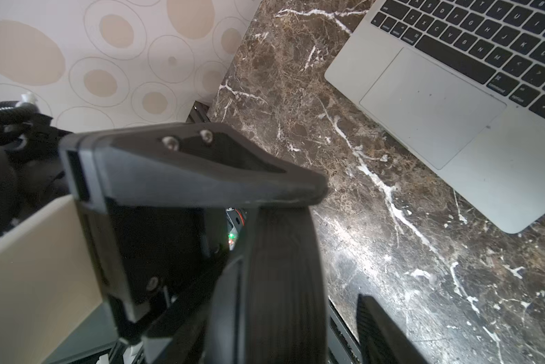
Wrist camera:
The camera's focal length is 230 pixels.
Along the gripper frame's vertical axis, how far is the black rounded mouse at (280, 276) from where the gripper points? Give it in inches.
1.4 inches up
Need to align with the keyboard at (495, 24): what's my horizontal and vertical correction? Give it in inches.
8.6 inches to the right and 4.5 inches up
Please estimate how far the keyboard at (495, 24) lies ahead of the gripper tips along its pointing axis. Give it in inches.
8.9 inches
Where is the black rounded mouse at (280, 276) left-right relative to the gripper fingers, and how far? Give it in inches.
0.1 inches to the left
